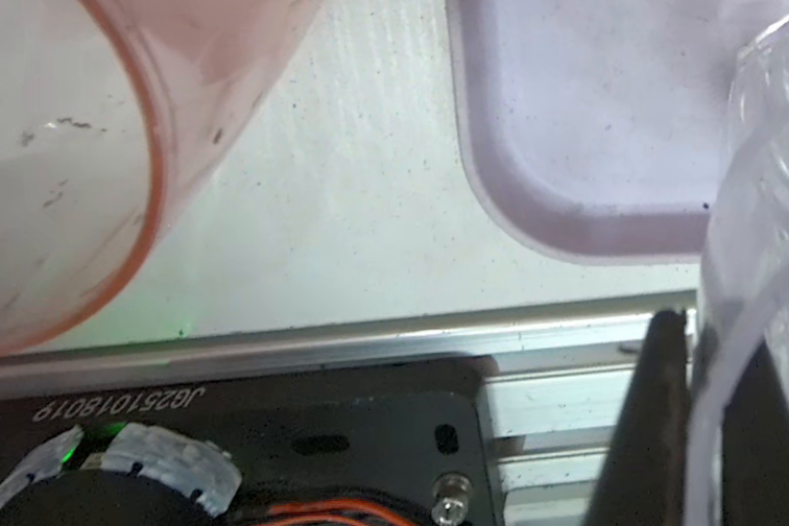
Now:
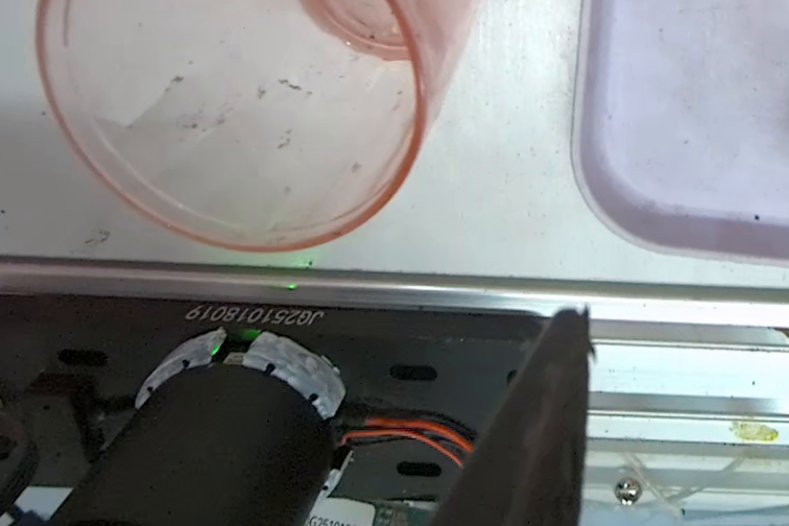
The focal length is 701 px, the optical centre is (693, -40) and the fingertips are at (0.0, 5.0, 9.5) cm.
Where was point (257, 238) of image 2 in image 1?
out of view
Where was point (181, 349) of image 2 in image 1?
[27, 459]
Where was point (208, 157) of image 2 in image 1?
out of view
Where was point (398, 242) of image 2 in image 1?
[282, 293]
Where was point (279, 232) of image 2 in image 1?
[14, 322]
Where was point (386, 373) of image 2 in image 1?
[289, 449]
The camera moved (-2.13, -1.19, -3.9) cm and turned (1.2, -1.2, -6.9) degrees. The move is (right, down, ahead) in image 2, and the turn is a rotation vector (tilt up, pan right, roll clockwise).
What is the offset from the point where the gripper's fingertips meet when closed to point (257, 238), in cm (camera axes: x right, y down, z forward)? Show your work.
Same point in image 1: out of view, so can't triangulate
Depth by eye ≈ 14.5 cm
Right of the camera ≈ -9.1 cm
Down from the camera ≈ 5.4 cm
Offset = (right, down, depth) − fingertips = (-9.1, 5.4, 14.5) − (0.0, 5.0, 9.5) = (-9.1, 0.4, 5.0) cm
Would closing now pinch that exact spot? no
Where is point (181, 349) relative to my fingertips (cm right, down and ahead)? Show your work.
Same point in image 1: (27, 459)
Lens distortion: small
With the camera's turn undone = (27, 459) rotated by (-1.2, 1.2, 6.9) degrees = (-10, 388)
Disparity in x = -10 − 181 = -191 px
Pixels from centre = -10 − 693 = -703 px
Depth = (focal length × move right − pixels from centre × move ahead) / disparity = (701 × (-2.13) − (-703) × (-3.9)) / (-191) = (-1493.13 − 2741.7) / (-191) = -4234.83 / (-191) = 22.2 cm
Right of the camera ≈ -16.3 cm
Down from the camera ≈ 11.6 cm
Offset = (right, down, depth) − fingertips = (-16.3, 11.6, 22.2) − (0.0, 5.0, 9.5) = (-16.3, 6.6, 12.7) cm
Would closing now pinch that exact spot? no
